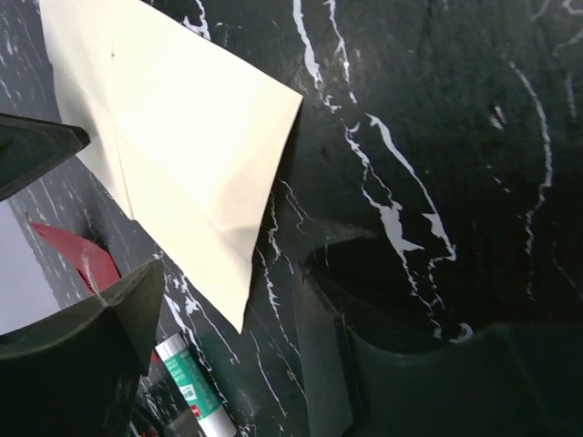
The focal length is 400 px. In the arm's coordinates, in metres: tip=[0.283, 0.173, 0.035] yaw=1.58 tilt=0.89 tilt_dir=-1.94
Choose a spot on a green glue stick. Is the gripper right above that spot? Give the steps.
Green glue stick: pixel (215, 419)
Where the gripper would land: (270, 244)
Gap right in the image ≈ -0.037 m
Gap up in the image ≈ -0.167 m
Image right, in the arm's axes = (cos(yaw), sin(yaw)) = (cos(1.58), sin(1.58)) = (-0.009, 1.000)
Image up, in the arm's axes = (-sin(yaw), cos(yaw)) = (-1.000, -0.009)
Move = gap right × image right + gap up × image up = -0.037 × (-0.009, 1.000) + (-0.167) × (-1.000, -0.009) = (0.167, -0.035) m
New position = tip + move = (0.283, 0.173) + (0.167, -0.035) = (0.450, 0.138) m
Distance to move = √(0.167² + (-0.035)²) = 0.171 m
Lined up (within 0.02 m)? 0.171 ≥ 0.02, so no
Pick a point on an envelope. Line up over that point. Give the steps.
Envelope: pixel (185, 116)
Where the gripper would land: (270, 244)
Gap right in the image ≈ -0.052 m
Gap up in the image ≈ 0.041 m
Image right, in the arm's axes = (cos(yaw), sin(yaw)) = (cos(1.58), sin(1.58)) = (-0.009, 1.000)
Image up, in the arm's axes = (-sin(yaw), cos(yaw)) = (-1.000, -0.009)
Move = gap right × image right + gap up × image up = -0.052 × (-0.009, 1.000) + 0.041 × (-1.000, -0.009) = (-0.041, -0.052) m
New position = tip + move = (0.283, 0.173) + (-0.041, -0.052) = (0.242, 0.121) m
Distance to move = √((-0.041)² + (-0.052)²) = 0.066 m
Lined up before the move (within 0.02 m)? 0.066 ≥ 0.02, so no
